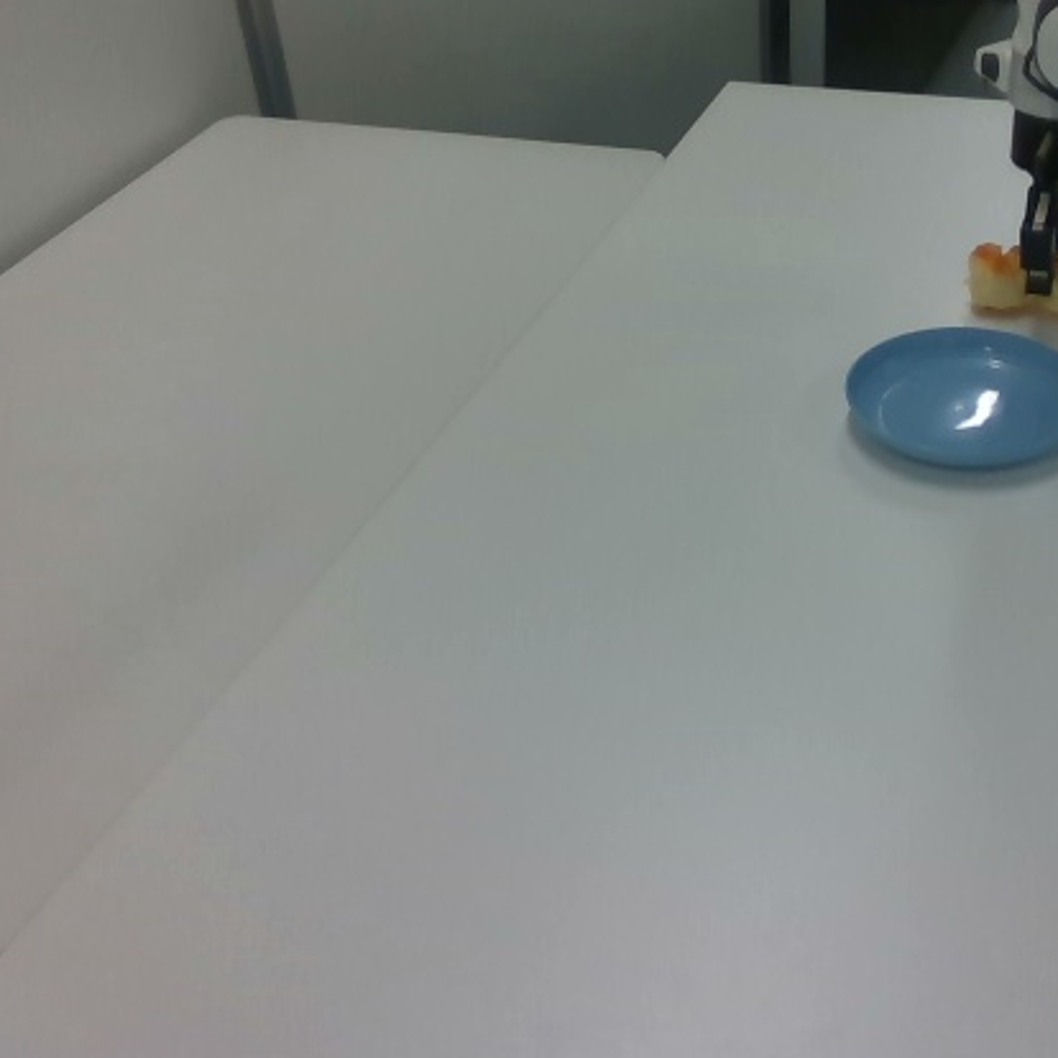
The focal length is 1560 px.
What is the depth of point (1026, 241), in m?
1.334
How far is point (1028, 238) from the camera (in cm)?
132.9
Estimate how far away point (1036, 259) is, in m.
1.364
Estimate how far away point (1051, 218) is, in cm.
134.0
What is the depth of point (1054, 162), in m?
1.305
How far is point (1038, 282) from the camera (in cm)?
139.5
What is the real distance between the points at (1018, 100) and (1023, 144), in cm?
4.0
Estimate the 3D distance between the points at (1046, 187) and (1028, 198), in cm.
3.2
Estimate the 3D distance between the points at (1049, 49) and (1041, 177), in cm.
19.1
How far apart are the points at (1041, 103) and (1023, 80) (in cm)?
2.4
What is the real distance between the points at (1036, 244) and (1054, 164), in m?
0.070
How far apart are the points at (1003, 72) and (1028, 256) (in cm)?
15.8
